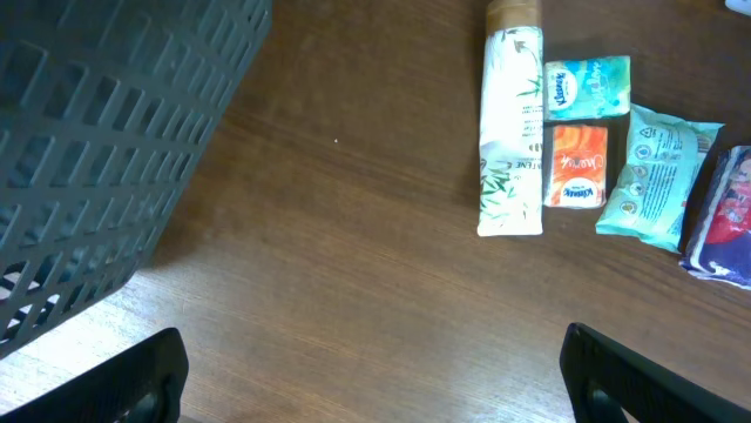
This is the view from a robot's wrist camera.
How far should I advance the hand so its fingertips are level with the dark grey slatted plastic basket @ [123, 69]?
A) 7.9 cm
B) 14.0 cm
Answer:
B
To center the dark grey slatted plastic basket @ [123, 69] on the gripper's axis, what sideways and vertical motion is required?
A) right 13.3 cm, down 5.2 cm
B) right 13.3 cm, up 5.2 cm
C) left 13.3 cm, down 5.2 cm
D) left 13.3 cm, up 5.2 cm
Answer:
D
